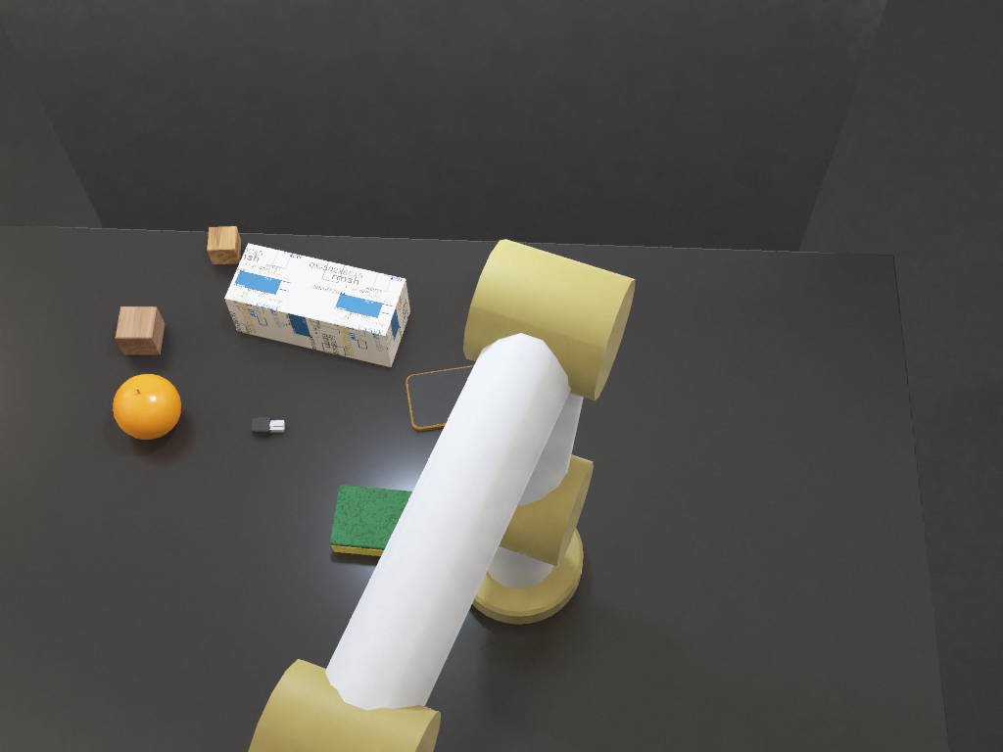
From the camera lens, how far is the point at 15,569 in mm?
1375

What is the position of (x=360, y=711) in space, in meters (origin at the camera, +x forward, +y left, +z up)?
(0.911, 0.099, -0.237)

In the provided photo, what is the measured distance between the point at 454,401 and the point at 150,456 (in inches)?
13.54

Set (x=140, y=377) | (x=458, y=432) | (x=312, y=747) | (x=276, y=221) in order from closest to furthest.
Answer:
(x=312, y=747) → (x=458, y=432) → (x=140, y=377) → (x=276, y=221)

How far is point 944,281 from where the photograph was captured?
8.616 feet

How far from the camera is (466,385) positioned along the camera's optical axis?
3.305 ft

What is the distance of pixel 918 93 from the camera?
285.3 cm

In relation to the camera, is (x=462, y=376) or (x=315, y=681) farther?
(x=462, y=376)

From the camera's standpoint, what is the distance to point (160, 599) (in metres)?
1.358

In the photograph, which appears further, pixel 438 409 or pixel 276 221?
pixel 276 221

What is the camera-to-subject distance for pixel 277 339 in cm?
149.8

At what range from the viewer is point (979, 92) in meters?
2.853

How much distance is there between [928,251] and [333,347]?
63.49 inches

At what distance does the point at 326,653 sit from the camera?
1.329 meters

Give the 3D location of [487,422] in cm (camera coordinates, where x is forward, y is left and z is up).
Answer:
(97.6, 1.1, -3.5)

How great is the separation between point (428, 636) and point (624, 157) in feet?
3.909

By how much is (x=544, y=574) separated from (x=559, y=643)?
79 millimetres
